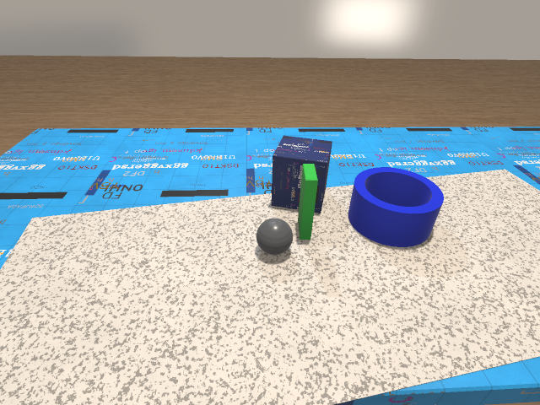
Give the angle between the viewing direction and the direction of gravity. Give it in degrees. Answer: 55
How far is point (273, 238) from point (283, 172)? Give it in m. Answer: 0.100
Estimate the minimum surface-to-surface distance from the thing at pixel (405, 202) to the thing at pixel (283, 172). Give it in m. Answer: 0.034
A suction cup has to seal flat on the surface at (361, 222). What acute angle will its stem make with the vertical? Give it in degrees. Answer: 90
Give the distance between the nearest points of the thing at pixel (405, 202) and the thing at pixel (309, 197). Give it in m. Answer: 0.053
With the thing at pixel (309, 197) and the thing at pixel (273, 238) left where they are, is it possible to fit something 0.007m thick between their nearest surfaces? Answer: yes
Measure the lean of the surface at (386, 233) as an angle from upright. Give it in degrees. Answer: 0
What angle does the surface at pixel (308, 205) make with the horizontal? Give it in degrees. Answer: 90
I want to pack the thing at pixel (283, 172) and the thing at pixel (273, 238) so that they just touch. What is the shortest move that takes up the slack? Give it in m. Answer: 0.061
